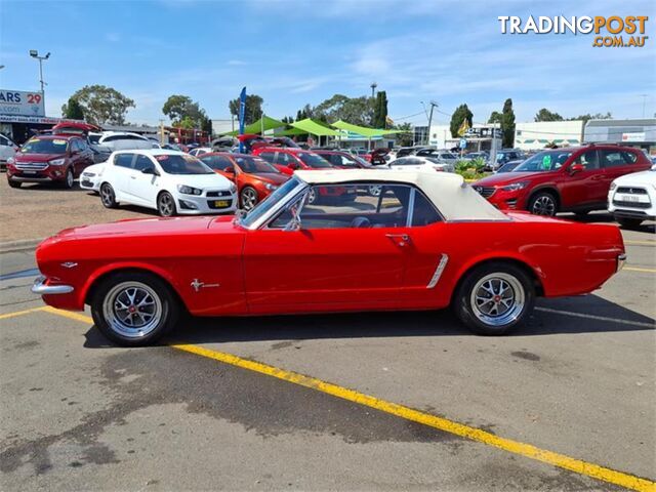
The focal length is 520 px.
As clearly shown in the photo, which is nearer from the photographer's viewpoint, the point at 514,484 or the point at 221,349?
the point at 514,484

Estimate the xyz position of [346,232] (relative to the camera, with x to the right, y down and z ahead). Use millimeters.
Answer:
(163, -119, 4484)

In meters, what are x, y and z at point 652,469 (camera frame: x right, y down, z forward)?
(1.77, 1.22, 2.83)

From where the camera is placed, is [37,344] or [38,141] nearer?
[37,344]

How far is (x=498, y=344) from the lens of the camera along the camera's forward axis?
456 cm

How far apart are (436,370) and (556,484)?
1398mm

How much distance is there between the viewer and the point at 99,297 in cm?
440

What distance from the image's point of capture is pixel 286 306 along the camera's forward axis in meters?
4.52

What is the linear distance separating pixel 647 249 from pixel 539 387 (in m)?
6.54

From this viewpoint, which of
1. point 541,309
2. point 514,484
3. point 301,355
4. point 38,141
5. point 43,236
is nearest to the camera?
point 514,484

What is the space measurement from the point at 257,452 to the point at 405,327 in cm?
234

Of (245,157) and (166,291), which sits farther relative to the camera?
(245,157)

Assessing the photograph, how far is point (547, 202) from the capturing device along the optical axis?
36.9ft

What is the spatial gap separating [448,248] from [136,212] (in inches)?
397

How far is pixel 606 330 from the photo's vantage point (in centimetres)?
496

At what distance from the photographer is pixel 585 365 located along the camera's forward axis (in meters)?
4.16

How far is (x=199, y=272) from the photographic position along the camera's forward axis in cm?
437

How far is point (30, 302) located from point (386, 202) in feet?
13.8

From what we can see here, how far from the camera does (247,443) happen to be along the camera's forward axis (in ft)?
10.1

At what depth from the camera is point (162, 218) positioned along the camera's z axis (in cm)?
534

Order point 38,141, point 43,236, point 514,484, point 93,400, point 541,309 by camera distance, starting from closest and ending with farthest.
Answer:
point 514,484 → point 93,400 → point 541,309 → point 43,236 → point 38,141

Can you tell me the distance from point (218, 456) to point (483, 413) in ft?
5.57

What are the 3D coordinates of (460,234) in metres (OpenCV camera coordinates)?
(1.16, -0.10, 4.56)
